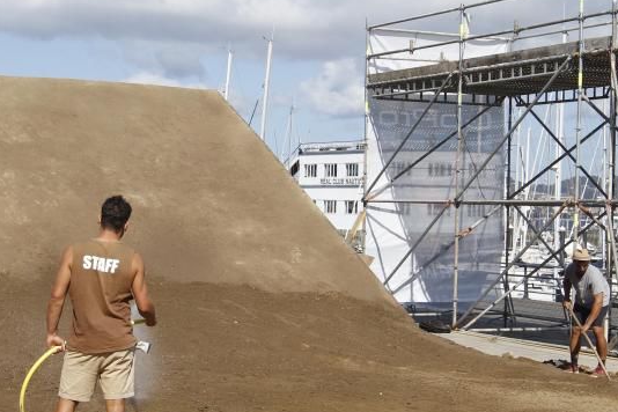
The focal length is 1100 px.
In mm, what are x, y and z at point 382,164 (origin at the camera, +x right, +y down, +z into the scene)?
(1414, -791, 21416)

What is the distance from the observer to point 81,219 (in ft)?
46.0

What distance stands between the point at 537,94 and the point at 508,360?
27.3 ft

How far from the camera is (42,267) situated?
12881mm

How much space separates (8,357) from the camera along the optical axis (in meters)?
11.0

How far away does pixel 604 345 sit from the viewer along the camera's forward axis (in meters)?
13.6

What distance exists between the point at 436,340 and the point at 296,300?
1790 millimetres

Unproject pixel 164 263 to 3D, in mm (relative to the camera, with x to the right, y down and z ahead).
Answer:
(-1801, 715, 13641)

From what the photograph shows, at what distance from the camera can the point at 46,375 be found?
10341 mm

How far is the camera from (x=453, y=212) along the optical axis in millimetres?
22245

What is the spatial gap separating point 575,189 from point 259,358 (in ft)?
24.6

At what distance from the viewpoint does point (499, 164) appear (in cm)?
2213

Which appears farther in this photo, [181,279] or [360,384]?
[181,279]

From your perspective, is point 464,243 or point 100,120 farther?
point 464,243

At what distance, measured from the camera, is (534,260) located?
101 feet

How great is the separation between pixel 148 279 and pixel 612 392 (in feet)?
18.1

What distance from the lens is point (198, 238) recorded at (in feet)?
46.9

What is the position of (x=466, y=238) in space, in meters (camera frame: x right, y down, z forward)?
(3.10, 0.65, 21.85)

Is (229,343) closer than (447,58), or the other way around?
(229,343)

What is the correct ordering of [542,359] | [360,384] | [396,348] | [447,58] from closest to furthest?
[360,384], [396,348], [542,359], [447,58]

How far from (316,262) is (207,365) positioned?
3974 mm

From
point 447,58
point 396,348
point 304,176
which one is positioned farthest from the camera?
point 304,176

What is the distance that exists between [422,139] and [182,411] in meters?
13.3
